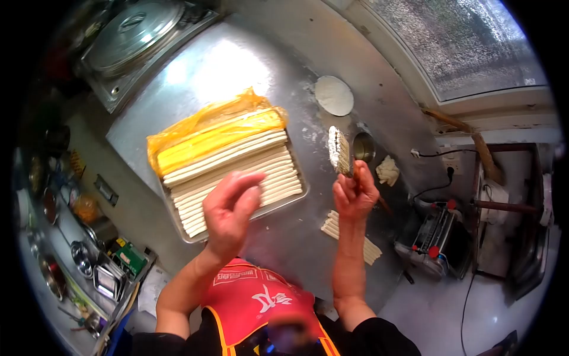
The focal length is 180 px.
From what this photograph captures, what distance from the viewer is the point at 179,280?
0.241m

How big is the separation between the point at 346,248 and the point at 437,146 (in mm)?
621

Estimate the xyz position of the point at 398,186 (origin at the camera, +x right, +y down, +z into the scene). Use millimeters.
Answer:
(639, 16, 934)

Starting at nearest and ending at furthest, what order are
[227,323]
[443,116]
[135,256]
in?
[227,323], [443,116], [135,256]

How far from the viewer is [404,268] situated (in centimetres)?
95.6

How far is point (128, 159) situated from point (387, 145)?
3.841 feet

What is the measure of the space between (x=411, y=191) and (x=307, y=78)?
85.4 cm

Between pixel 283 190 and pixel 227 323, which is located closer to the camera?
pixel 227 323

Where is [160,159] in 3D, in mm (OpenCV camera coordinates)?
(-417, -81, 475)

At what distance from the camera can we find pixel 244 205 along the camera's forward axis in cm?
20.9

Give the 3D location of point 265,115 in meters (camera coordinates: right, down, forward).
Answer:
(-0.082, -0.229, 0.570)

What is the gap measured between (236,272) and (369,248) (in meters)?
0.660

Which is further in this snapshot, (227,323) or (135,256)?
(135,256)

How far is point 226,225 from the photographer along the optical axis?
20.8cm

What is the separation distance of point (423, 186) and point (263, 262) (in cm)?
91.8

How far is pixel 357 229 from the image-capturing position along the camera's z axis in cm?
36.5

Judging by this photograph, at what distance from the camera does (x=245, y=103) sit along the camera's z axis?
0.591 meters

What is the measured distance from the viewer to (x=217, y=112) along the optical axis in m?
0.564

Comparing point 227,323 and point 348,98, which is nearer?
point 227,323

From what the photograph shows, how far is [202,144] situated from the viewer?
20.17 inches

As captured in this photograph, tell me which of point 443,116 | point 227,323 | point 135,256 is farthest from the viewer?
point 135,256

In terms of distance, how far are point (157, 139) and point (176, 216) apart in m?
0.262

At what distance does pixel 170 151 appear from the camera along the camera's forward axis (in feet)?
1.592
